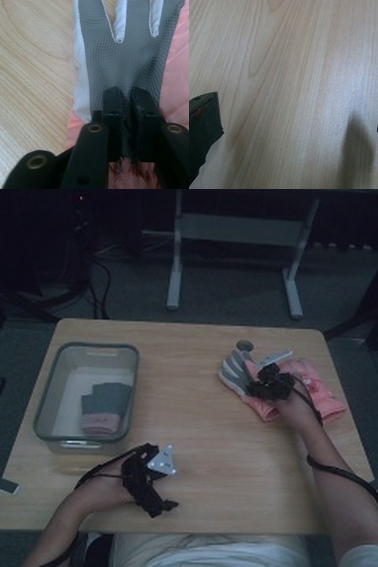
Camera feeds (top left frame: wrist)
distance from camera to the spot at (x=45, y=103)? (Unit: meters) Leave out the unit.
0.126

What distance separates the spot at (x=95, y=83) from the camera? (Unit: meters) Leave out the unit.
0.099

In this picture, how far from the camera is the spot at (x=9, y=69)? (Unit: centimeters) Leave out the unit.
13.5

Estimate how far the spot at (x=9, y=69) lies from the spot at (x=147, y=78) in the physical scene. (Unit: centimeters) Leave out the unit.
10.3

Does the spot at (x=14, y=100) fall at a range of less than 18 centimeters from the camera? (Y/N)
Y

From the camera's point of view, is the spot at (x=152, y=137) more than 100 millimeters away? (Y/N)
N

